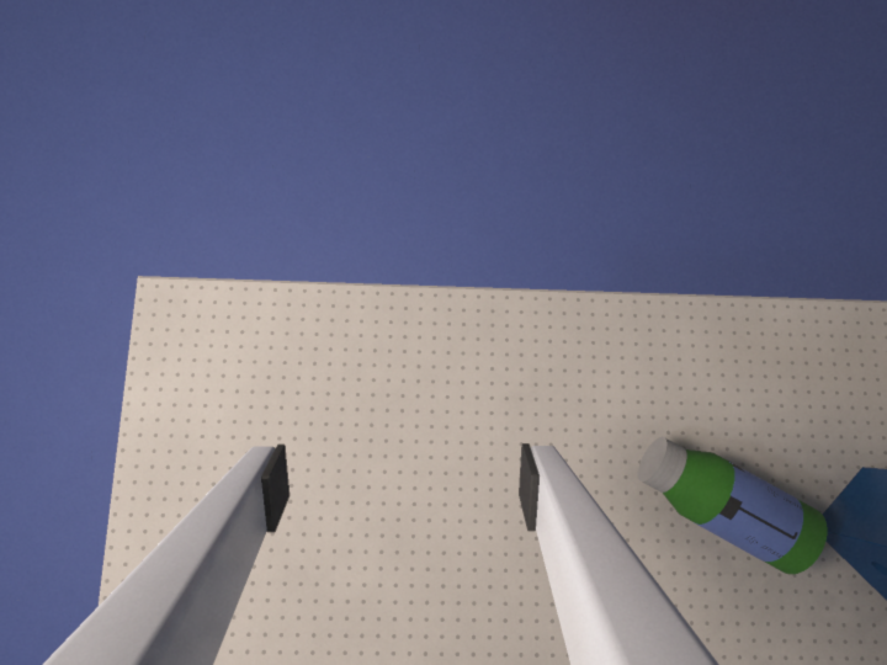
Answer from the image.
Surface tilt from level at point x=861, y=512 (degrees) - 90°
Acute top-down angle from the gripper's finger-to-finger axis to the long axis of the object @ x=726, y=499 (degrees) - 29°
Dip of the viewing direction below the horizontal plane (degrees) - 80°
